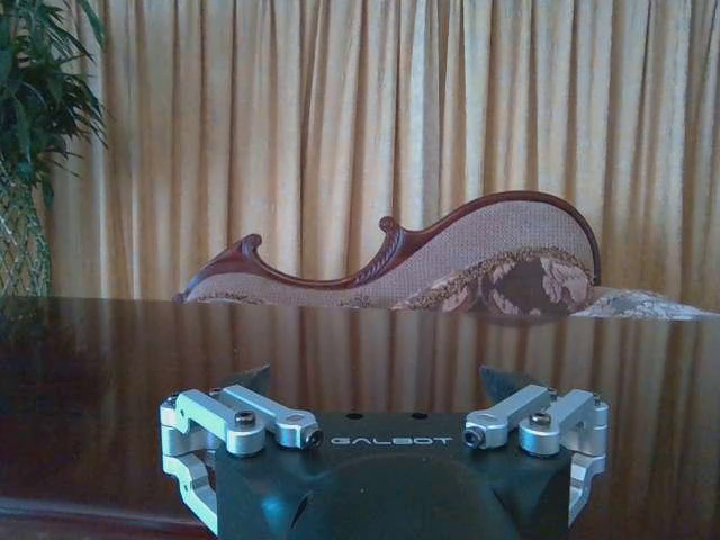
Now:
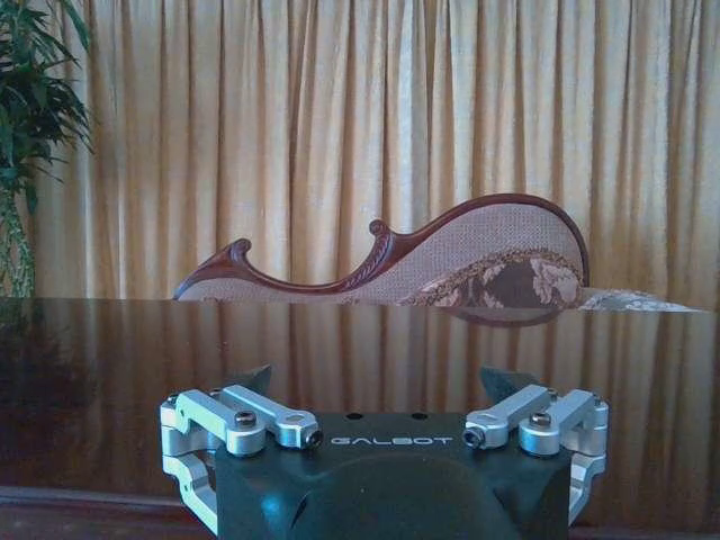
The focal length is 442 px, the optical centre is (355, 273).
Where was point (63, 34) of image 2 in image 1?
[78, 29]
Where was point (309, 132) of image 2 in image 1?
[321, 126]
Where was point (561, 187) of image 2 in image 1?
[574, 184]
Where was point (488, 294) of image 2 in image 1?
[498, 292]
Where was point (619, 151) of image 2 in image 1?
[634, 147]
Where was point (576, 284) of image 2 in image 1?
[586, 283]
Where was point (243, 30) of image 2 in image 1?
[255, 25]
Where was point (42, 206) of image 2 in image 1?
[57, 199]
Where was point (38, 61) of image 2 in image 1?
[54, 56]
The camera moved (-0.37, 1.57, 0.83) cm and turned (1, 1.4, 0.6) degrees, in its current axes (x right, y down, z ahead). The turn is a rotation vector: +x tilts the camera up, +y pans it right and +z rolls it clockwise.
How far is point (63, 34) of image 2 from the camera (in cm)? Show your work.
Same point in image 1: (78, 29)
Lens distortion: small
Corrected for the turn = (78, 29) rotated by (-1, -1.4, -0.6) degrees = (63, 38)
Shift in y = 38 − 34 = 4 px, too small to triangulate
Depth ≈ 229.6 cm
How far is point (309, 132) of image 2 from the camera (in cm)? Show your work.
Same point in image 1: (321, 126)
Lens distortion: small
Corrected for the turn = (321, 126) rotated by (-1, -1.4, -0.6) degrees = (309, 135)
Shift in y = 135 − 132 = 3 px, too small to triangulate
Depth ≈ 230.4 cm
